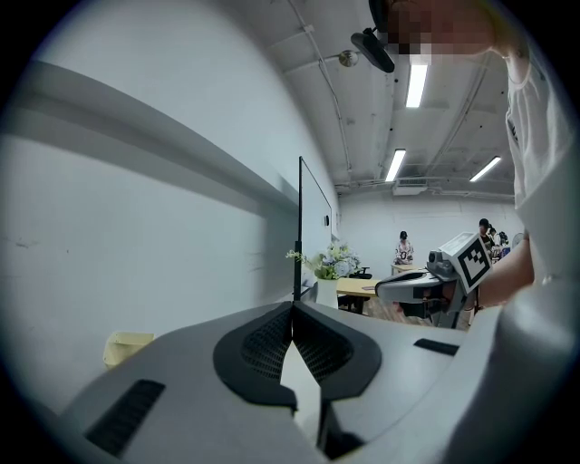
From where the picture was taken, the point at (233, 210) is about 753 mm away.
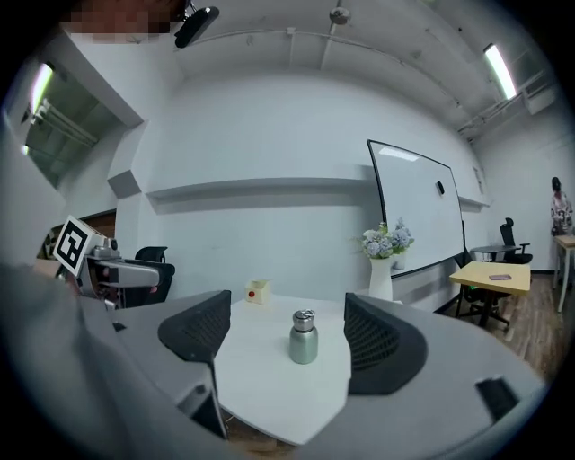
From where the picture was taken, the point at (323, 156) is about 913 mm away.
